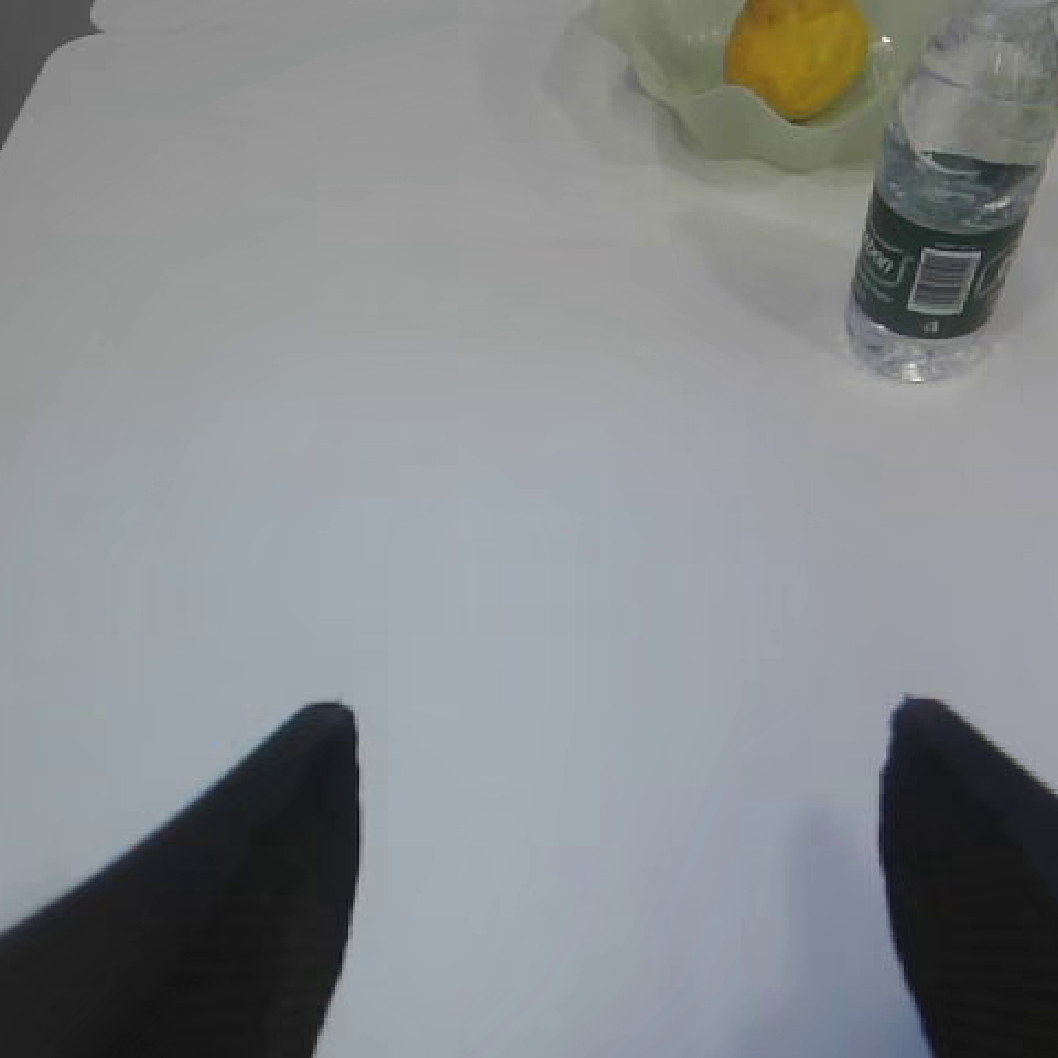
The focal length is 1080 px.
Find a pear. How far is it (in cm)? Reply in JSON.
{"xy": [796, 49], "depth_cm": 53.5}
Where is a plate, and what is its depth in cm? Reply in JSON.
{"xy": [779, 120], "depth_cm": 51.4}
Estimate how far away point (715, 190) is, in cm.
54.0
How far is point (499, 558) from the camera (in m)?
0.41
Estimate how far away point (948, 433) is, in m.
0.44
